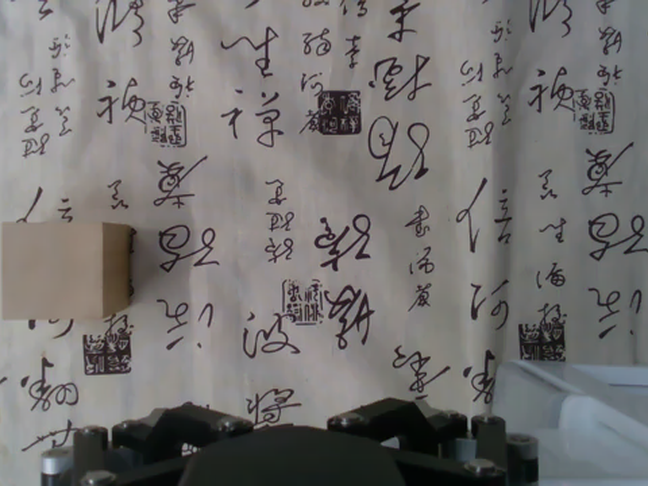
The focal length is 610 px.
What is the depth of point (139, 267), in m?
0.419
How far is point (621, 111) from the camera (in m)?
0.426
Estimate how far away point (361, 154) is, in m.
0.422
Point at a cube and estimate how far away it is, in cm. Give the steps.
Pixel: (64, 257)
Opposite edges: (3, 271), (128, 271)
Size in pixels = 128 - 3 = 125 px
True size ≈ 7.4 cm
Depth = focal length * true size / size in pixels = 610 * 7.4 / 125 = 36.1 cm
